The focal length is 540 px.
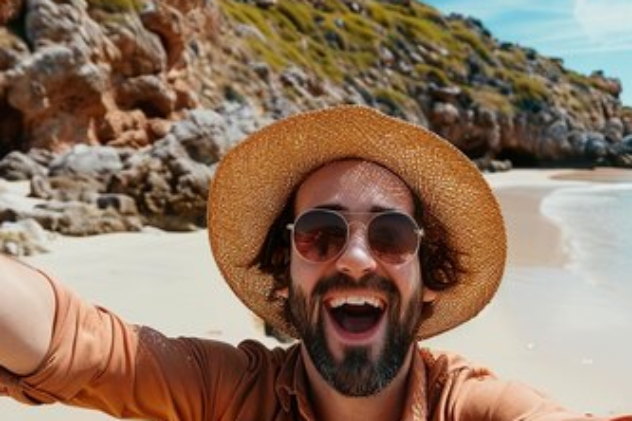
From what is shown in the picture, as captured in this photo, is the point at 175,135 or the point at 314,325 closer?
the point at 314,325

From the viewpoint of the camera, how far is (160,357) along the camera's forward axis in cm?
160

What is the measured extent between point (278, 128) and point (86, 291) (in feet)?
19.4

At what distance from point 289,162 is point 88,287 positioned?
6.08 m

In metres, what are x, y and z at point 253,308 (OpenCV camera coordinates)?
(-0.26, 0.43, 2.35)

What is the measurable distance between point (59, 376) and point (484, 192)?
4.99 ft

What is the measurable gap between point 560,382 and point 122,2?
2347 cm

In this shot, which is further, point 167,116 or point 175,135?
point 167,116

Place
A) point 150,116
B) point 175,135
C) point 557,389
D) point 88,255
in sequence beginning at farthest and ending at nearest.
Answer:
point 150,116
point 175,135
point 88,255
point 557,389

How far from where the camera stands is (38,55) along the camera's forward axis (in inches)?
744

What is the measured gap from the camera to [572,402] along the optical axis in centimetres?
436

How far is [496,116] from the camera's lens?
53299 mm

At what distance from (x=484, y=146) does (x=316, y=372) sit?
180 feet

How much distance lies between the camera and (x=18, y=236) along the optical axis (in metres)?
9.24

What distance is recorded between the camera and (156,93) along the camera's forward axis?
72.4 ft

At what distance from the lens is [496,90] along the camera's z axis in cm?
6331

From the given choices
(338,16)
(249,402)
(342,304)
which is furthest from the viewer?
(338,16)

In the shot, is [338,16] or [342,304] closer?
[342,304]

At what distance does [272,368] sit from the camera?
166cm

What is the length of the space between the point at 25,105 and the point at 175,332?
1528 centimetres

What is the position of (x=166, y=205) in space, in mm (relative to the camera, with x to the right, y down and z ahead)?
(-3211, -34, 12289)

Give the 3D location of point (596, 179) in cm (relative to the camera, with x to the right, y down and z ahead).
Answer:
(2195, -238, 4084)

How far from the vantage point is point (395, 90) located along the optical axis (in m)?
54.5
